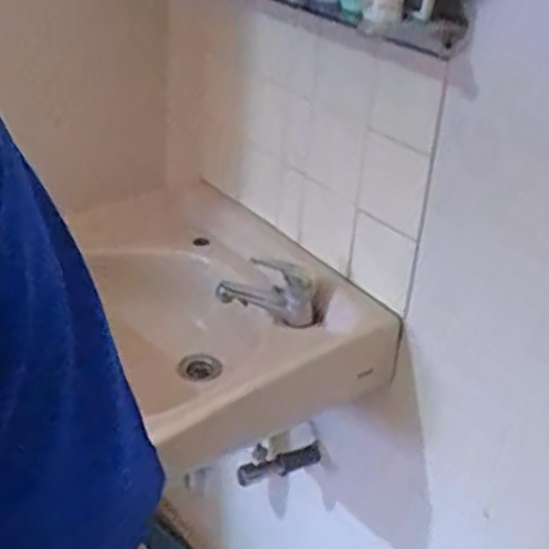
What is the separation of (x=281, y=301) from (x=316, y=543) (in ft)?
1.623

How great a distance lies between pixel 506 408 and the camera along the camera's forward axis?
0.913 meters

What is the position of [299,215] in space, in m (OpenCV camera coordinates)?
(0.035, -0.083, 1.074)

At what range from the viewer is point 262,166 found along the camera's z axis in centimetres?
114.1

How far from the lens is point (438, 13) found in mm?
754

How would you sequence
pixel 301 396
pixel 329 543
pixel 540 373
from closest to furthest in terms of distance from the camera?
pixel 540 373
pixel 301 396
pixel 329 543

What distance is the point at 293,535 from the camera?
131.9 cm

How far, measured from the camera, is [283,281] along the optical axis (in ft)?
3.299

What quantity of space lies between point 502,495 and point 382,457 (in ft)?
0.550

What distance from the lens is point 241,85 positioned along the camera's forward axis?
1169mm

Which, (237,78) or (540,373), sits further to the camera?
(237,78)

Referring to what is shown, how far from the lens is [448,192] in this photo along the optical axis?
3.199 feet

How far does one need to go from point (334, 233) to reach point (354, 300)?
92 millimetres

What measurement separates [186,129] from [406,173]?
0.543 m

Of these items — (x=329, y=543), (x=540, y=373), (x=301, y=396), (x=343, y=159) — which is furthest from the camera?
(x=329, y=543)

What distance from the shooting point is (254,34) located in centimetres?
112.7

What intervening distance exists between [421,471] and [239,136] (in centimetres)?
56.7

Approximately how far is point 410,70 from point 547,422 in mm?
427

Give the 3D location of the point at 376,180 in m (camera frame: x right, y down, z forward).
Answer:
(0.124, -0.114, 0.921)

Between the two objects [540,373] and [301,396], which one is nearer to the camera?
[540,373]

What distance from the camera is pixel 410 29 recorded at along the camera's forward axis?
30.50 inches

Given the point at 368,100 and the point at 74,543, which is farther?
the point at 368,100

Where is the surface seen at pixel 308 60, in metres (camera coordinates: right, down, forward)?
(0.045, -0.283, 1.003)
